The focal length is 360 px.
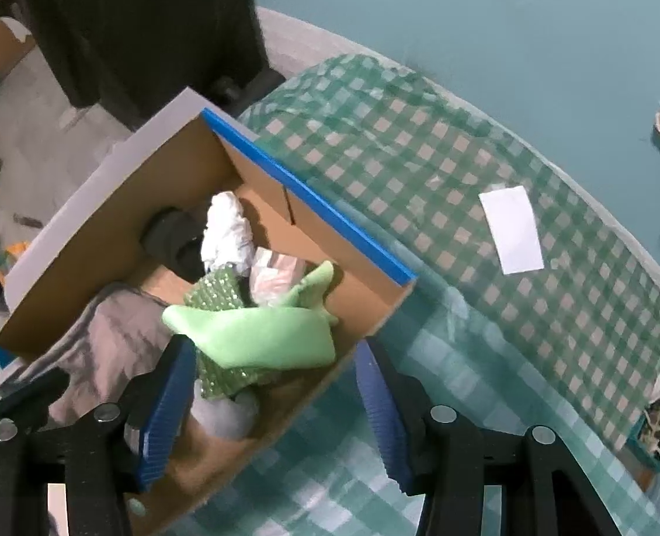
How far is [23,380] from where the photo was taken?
0.185 m

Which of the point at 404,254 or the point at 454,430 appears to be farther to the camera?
the point at 404,254

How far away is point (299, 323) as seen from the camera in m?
0.281

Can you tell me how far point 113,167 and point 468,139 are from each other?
726mm

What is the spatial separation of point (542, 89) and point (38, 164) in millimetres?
1889

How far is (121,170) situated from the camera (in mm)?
381

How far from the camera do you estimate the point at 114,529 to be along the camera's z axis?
0.145ft

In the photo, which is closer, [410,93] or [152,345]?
[152,345]

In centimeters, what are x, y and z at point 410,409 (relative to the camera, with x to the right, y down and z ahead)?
(2.3, 3.8, 9.0)

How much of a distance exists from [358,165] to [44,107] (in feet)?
5.756

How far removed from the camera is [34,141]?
1250mm

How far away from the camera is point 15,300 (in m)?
0.333

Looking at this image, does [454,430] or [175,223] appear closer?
[454,430]

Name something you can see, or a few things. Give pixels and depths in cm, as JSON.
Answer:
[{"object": "checked cloth", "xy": [496, 180], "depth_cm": 73.3}, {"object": "white paper slip", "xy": [513, 229], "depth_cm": 69.8}]

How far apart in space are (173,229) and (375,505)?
32.7 cm

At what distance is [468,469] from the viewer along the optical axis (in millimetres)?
67

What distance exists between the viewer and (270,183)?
0.301m

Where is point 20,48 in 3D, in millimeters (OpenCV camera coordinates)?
(-2074, -1541, 1434)
